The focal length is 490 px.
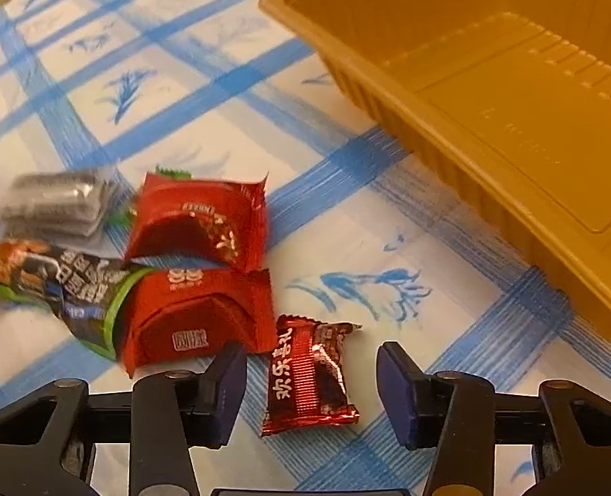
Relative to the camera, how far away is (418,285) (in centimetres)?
20.6

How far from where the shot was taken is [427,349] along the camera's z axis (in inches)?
7.40

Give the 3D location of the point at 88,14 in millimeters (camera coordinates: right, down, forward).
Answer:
(-224, -238, 440)

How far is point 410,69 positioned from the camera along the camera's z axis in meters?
0.29

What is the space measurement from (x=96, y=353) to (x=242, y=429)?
0.08 m

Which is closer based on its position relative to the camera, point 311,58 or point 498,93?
point 498,93

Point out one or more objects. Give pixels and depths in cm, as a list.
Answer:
- empty orange tray (566,119): 24.9 cm
- small dark-red candy (310,376): 17.3 cm

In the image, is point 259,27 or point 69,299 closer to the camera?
point 69,299

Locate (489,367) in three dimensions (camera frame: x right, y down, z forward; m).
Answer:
(0.070, 0.046, 0.179)

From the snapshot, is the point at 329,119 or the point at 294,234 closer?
the point at 294,234

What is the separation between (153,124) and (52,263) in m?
0.13

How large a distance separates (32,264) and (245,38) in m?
0.23

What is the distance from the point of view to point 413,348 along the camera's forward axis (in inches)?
7.46

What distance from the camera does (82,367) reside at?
0.20 metres

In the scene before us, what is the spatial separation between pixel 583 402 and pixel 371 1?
268 mm

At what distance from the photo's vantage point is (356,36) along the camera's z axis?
0.28 metres

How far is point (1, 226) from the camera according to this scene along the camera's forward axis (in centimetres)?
24.3

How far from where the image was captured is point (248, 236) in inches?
8.46
